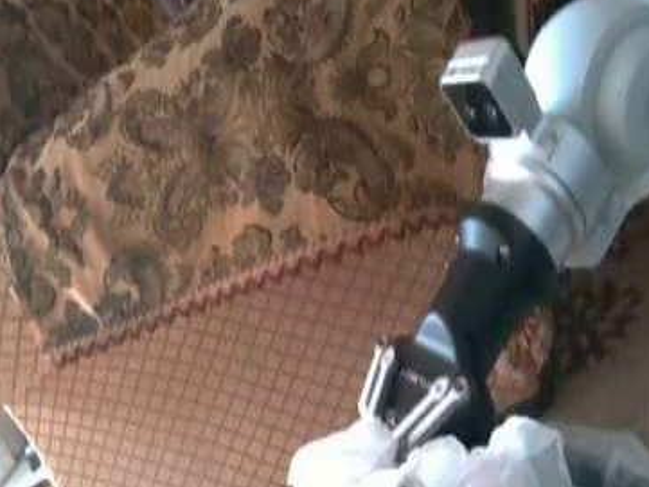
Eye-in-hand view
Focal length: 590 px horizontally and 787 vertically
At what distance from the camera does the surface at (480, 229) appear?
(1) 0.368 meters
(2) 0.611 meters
1
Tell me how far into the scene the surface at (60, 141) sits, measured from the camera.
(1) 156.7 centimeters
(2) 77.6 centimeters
2
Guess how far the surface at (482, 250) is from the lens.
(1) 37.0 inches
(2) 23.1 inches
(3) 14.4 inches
3
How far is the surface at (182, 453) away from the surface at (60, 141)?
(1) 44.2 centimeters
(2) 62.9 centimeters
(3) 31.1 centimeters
1
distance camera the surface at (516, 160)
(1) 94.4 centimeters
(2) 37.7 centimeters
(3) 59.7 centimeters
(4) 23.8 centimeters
2
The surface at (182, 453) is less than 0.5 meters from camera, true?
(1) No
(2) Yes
1
